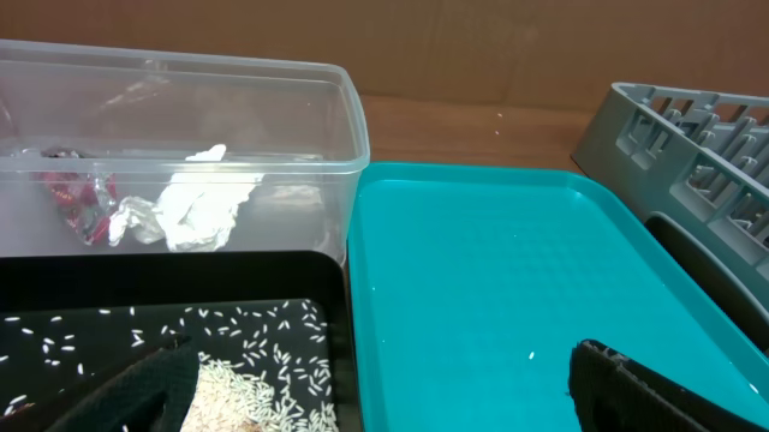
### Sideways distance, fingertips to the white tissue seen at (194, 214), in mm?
Left: 125 mm

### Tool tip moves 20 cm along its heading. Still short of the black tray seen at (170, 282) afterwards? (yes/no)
No

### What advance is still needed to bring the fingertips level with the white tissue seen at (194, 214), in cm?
15.8 cm

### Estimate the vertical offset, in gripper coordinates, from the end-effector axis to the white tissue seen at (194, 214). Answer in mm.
Down: 38 mm

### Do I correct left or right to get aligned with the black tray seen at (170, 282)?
Left

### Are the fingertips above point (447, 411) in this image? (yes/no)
Yes

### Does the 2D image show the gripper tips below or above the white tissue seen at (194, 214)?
Below

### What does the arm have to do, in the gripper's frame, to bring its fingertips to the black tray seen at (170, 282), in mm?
Left: 143 mm, down: 80 mm, forward: 141 mm

